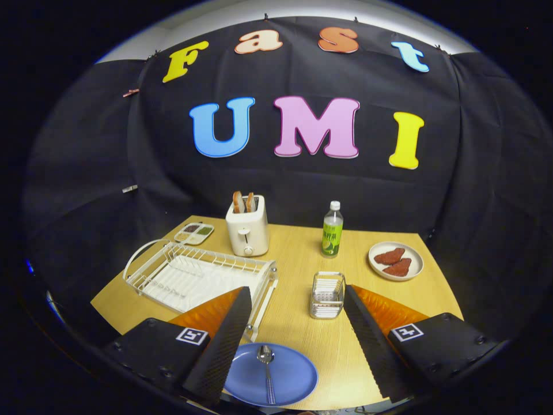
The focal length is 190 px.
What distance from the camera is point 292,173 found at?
0.80 meters

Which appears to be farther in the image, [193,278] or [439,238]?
[439,238]

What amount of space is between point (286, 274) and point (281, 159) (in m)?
0.53

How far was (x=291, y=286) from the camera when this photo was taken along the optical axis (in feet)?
1.57

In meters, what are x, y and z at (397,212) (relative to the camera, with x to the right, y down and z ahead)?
(0.591, 0.022, 0.790)

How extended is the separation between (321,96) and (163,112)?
0.81 m

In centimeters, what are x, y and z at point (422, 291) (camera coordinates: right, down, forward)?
(40.0, 27.1, 35.7)

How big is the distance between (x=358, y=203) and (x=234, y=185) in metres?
0.58

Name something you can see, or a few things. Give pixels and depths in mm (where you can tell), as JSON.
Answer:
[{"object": "green-labelled bottle", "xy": [332, 229], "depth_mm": 537}, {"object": "dish rack", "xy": [196, 276], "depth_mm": 507}, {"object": "blue plate", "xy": [271, 374]}, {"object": "white toaster", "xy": [247, 233], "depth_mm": 570}, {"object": "basket", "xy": [327, 295], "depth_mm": 413}]

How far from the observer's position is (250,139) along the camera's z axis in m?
0.77

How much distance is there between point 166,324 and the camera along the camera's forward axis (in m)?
0.07

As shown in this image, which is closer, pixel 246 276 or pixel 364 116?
pixel 246 276

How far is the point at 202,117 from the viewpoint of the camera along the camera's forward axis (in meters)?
0.75

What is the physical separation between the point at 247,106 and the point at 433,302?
104.1cm

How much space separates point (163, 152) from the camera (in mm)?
861

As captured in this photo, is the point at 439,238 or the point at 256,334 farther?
the point at 439,238

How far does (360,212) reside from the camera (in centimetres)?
82.5

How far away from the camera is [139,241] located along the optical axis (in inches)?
35.73
